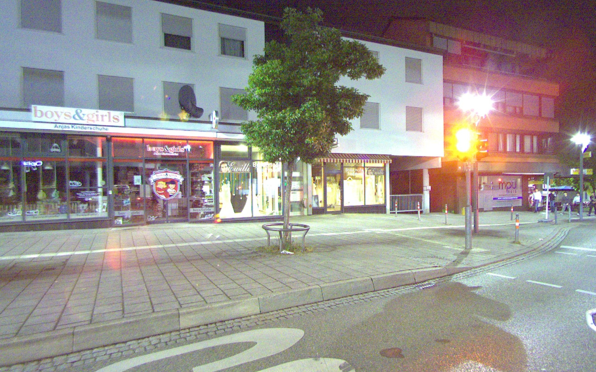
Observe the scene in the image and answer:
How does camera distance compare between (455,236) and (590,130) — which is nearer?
(455,236)

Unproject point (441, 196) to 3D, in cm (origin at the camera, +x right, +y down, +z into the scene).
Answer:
(1031, 71, 2217)

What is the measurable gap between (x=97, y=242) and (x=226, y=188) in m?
5.58

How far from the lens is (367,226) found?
460 inches

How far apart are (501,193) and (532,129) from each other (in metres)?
6.11

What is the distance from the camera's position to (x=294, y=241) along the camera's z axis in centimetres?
843

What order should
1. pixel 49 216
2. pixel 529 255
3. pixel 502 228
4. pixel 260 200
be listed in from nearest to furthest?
1. pixel 529 255
2. pixel 49 216
3. pixel 502 228
4. pixel 260 200

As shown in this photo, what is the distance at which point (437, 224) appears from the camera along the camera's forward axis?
13221 millimetres

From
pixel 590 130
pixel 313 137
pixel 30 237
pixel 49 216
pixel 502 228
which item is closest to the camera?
pixel 313 137

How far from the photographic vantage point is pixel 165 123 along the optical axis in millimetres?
10492

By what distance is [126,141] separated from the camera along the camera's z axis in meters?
12.1

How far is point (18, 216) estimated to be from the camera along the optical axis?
31.1 feet

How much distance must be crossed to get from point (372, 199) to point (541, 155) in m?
17.4

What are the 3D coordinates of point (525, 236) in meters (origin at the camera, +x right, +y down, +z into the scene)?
(7.88, 1.68, 10.61)

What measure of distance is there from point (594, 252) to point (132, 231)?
1273cm

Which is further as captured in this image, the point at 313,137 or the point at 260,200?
the point at 260,200

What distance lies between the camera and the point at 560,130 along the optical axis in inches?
1145

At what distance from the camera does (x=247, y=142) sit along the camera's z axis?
793 cm

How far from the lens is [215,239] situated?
27.7 feet

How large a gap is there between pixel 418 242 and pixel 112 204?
1056 centimetres

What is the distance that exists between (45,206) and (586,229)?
68.5 feet

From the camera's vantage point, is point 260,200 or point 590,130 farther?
point 590,130

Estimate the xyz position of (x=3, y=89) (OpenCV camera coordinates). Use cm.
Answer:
(-1117, -354, 1193)
